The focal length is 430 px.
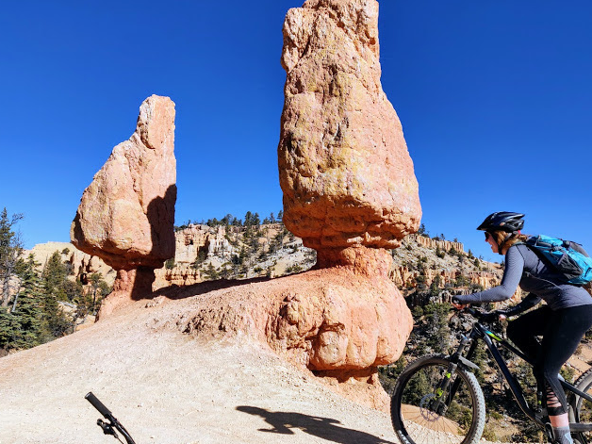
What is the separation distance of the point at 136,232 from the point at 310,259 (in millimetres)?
36908

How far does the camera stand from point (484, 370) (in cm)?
3132

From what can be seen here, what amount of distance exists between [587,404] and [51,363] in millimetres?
9898

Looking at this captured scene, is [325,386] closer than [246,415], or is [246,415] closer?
[246,415]

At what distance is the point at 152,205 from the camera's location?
617 inches

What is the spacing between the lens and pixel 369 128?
35.0ft

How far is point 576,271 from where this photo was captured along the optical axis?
3.40 meters

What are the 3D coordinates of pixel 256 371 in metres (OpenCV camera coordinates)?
(-0.69, 2.67, 7.74)

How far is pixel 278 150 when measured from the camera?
11178 millimetres

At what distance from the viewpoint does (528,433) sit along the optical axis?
19.9 metres

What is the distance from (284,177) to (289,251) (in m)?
48.5

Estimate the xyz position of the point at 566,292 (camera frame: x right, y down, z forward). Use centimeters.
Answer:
(222, 58, 345)

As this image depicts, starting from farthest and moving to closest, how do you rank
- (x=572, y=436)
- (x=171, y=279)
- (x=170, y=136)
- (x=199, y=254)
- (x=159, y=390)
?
1. (x=199, y=254)
2. (x=171, y=279)
3. (x=170, y=136)
4. (x=159, y=390)
5. (x=572, y=436)

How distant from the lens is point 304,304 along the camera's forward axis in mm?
8916

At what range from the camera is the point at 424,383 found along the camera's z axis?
5584 millimetres

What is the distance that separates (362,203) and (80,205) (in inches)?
406

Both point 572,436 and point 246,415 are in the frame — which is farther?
point 246,415

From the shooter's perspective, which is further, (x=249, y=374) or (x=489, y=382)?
(x=489, y=382)

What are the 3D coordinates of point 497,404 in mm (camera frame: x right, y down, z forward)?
(13255, 12035, 27819)

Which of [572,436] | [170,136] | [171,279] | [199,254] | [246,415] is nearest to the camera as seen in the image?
[572,436]

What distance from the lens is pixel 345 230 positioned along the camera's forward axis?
10538 millimetres

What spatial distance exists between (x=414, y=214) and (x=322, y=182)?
2673 mm

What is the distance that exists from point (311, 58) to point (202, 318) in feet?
23.2
